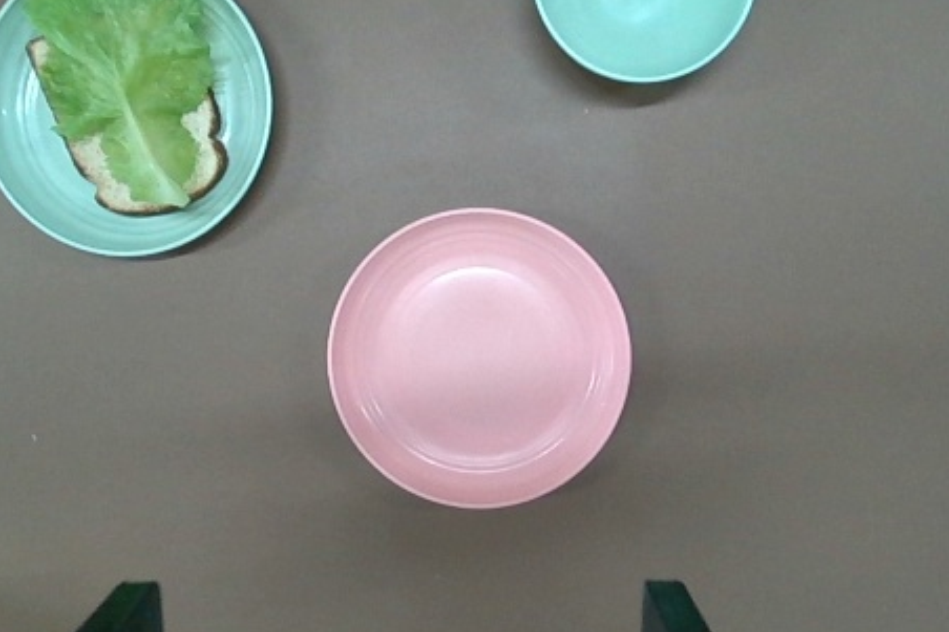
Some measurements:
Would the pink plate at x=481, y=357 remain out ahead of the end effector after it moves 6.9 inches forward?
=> Yes
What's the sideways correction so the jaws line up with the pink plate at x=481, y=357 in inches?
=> right by 1.1
